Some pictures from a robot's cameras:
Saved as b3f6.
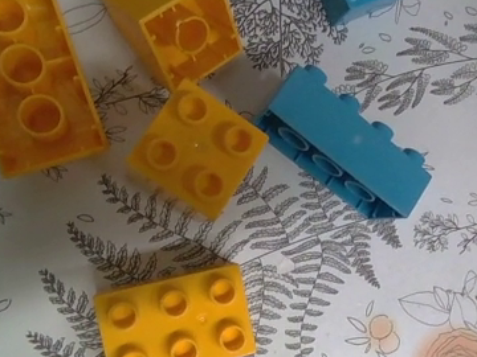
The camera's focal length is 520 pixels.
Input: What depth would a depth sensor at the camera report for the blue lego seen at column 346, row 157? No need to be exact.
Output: 18 centimeters
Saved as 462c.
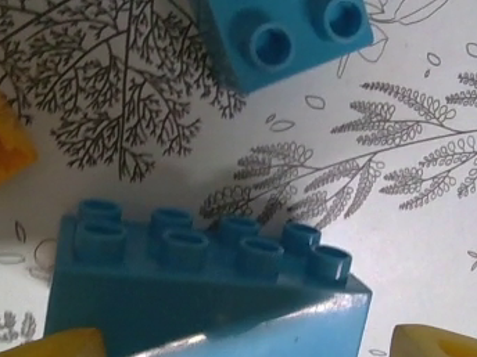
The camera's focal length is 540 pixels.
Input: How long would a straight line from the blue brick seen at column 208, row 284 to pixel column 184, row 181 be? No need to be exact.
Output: 3 centimeters
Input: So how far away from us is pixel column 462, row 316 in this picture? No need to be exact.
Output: 16 centimeters
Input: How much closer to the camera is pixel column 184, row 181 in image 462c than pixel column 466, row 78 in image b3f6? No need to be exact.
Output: 10 centimeters
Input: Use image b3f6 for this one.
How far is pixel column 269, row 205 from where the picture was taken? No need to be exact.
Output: 20 centimeters
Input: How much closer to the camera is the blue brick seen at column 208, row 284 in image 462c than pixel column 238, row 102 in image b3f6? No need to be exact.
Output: 10 centimeters
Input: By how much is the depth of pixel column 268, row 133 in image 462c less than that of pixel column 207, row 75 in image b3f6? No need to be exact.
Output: 7 centimeters
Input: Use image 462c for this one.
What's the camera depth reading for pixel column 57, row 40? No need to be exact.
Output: 11 centimeters
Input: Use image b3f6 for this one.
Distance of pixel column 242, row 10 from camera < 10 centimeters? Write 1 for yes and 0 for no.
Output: 0
